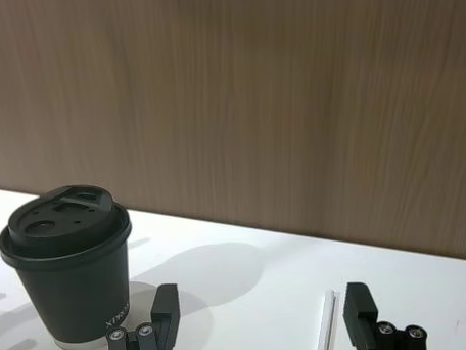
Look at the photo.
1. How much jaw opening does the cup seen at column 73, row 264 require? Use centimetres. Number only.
8.2
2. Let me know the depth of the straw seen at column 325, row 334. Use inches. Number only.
12.7
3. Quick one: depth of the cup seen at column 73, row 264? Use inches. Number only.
10.1
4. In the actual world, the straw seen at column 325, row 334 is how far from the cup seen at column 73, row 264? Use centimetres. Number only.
19.9
